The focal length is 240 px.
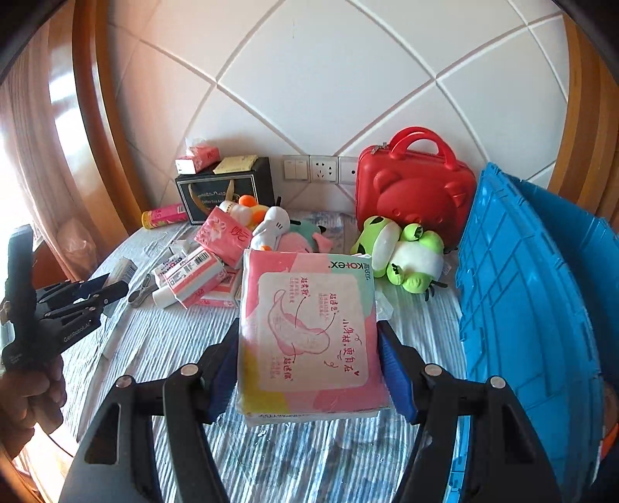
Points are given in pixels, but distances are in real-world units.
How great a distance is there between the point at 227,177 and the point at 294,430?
60.4 cm

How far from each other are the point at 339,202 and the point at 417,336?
1.530 ft

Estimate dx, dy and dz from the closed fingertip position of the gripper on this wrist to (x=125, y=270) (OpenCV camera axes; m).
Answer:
(-0.210, -0.028, 0.083)

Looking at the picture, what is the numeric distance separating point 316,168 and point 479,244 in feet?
1.610

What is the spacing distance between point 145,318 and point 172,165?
57.5 cm

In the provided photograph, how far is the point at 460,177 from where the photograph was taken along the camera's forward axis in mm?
429

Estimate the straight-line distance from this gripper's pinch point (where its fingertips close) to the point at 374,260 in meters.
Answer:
0.389

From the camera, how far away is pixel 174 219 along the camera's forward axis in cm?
73.1

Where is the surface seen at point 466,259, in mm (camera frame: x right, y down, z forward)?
(290, -7, 368)

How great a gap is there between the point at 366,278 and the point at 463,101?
0.639 meters

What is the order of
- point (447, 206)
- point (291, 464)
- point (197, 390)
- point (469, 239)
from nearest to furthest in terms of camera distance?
point (197, 390) → point (291, 464) → point (469, 239) → point (447, 206)

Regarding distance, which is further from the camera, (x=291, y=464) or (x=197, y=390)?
(x=291, y=464)

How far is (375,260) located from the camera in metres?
0.490

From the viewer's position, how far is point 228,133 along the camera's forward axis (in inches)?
24.54

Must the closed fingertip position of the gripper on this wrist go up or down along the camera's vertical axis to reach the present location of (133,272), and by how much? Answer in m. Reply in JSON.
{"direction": "up", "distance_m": 0.025}

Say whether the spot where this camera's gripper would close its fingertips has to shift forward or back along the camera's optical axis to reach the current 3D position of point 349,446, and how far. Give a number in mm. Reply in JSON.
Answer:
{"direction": "forward", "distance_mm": 159}

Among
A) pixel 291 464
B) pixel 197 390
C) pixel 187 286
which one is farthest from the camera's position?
pixel 187 286

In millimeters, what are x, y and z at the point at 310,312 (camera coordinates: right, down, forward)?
(1, 22, 105)

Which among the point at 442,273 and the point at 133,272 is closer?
the point at 133,272

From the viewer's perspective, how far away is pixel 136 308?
1.626 feet

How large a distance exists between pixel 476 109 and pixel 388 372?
2.270ft

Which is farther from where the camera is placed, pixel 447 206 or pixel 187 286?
pixel 447 206

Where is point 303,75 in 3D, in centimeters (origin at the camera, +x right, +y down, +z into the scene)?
(-1.4, -48.2, 47.1)

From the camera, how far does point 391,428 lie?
0.300 meters

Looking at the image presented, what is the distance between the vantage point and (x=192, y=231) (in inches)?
27.89

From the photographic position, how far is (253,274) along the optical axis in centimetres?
11.2

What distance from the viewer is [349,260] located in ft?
0.400
